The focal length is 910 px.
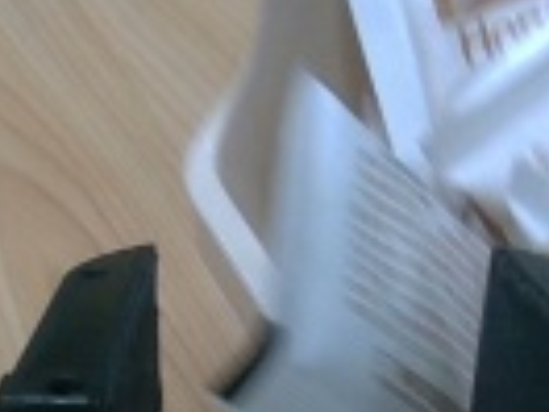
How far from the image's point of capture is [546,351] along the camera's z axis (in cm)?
8.3

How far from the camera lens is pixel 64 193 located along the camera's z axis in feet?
0.757

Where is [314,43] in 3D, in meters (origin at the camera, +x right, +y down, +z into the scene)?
(0.007, -0.027, 0.157)

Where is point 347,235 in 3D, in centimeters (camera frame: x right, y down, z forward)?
(0.9, 0.4, 11.2)

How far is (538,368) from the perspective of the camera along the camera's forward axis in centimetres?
8.5

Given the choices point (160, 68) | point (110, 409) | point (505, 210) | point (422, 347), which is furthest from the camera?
point (160, 68)

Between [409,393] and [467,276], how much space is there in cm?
2.0

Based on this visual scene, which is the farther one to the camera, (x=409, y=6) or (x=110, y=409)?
(x=409, y=6)

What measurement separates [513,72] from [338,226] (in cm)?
4.3

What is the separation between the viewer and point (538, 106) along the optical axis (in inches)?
5.40

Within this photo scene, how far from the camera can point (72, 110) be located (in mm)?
251

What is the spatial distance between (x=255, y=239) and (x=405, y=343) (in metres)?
0.052

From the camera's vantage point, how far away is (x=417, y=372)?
0.097m

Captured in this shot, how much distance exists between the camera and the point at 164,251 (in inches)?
8.70

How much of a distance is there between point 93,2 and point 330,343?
20.3 cm

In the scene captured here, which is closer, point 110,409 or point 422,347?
point 110,409

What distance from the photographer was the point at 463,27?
0.149m

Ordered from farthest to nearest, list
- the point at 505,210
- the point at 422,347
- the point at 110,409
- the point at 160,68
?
the point at 160,68 > the point at 505,210 > the point at 422,347 > the point at 110,409

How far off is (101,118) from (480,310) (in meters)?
0.166

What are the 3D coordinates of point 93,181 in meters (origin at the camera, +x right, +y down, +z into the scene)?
(-0.047, -0.006, 0.234)

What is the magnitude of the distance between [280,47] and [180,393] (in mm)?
81

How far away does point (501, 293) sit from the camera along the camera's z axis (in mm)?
93

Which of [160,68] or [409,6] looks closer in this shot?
[409,6]
